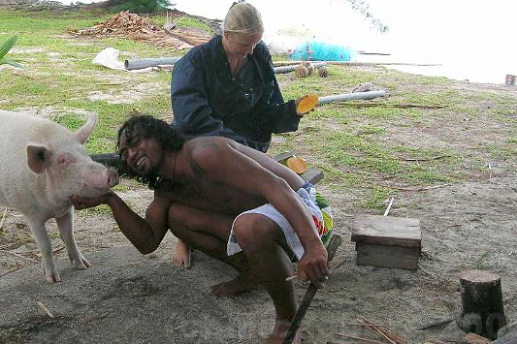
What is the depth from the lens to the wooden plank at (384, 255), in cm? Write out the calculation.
Opposite edges: (356, 254), (419, 259)
Physical size parallel to the image plane ≈ 37.2 cm
Size in the image = √((419 − 356)² + (259 − 254)²) = 63 px
Focal length ≈ 660 px
Depth = focal length × physical size / size in the image = 660 × 37.2 / 63 = 389.7 cm
